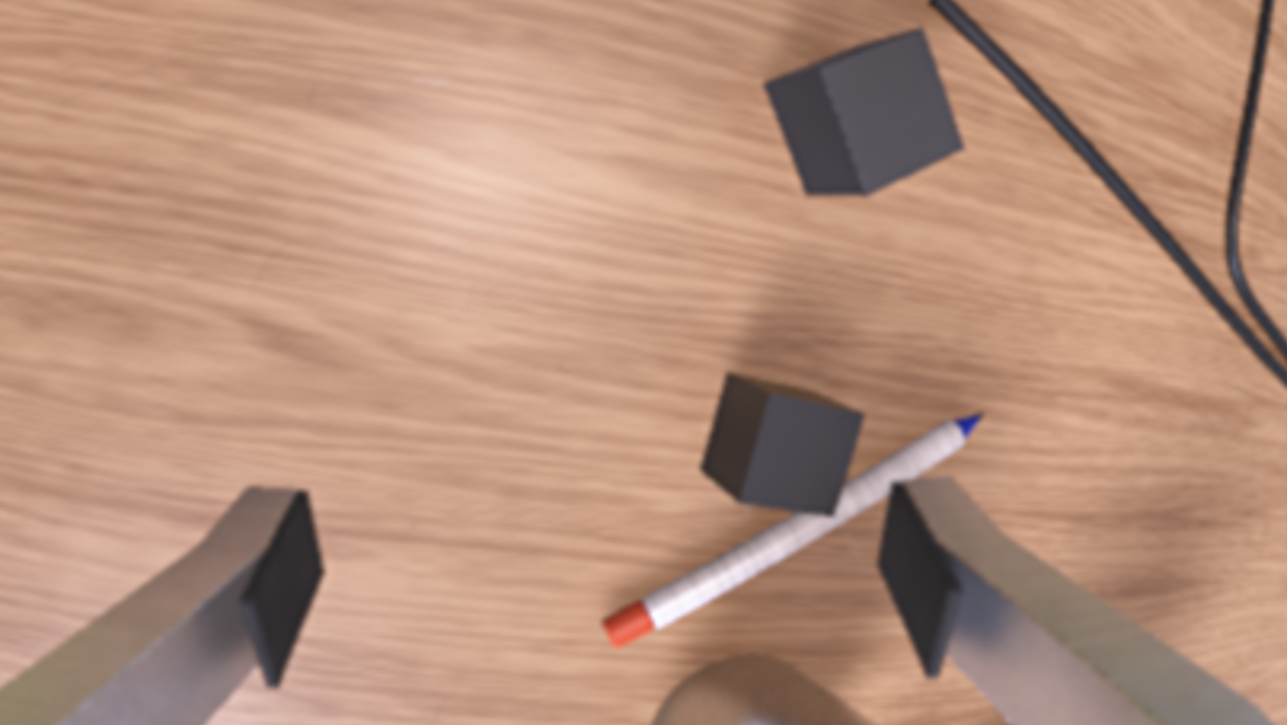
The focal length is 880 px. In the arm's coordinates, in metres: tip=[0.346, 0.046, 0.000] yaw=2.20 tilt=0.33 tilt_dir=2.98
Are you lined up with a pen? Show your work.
Pen: pixel (784, 534)
Spot straight below the gripper: (521, 416)
Gap right in the picture ≈ 0.065 m
Gap up in the picture ≈ -0.033 m
Picture right, in the arm's axes = (cos(yaw), sin(yaw)) = (cos(2.20), sin(2.20)) = (-0.589, 0.808)
Picture up, in the arm's axes = (-sin(yaw), cos(yaw)) = (-0.808, -0.589)
Move = gap right · picture right + gap up · picture up = 0.065 · (-0.589, 0.808) + (-0.033) · (-0.808, -0.589) = (-0.012, 0.072) m
Goal = tip + move = (0.346, 0.046) + (-0.012, 0.072) = (0.334, 0.118) m
Length of the move = √((-0.012)² + 0.072²) = 0.073 m
Lined up (within 0.02 m)? 0.073 ≥ 0.02, so no
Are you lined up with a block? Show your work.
Block: pixel (780, 445)
Spot straight below the gripper: (521, 416)
Gap right in the picture ≈ 0.053 m
Gap up in the picture ≈ -0.004 m
Picture right, in the arm's axes = (cos(yaw), sin(yaw)) = (cos(2.20), sin(2.20)) = (-0.589, 0.808)
Picture up, in the arm's axes = (-sin(yaw), cos(yaw)) = (-0.808, -0.589)
Move = gap right · picture right + gap up · picture up = 0.053 · (-0.589, 0.808) + (-0.004) · (-0.808, -0.589) = (-0.028, 0.045) m
Goal = tip + move = (0.346, 0.046) + (-0.028, 0.045) = (0.318, 0.091) m
Length of the move = √((-0.028)² + 0.045²) = 0.053 m
Lined up (within 0.02 m)? 0.053 ≥ 0.02, so no
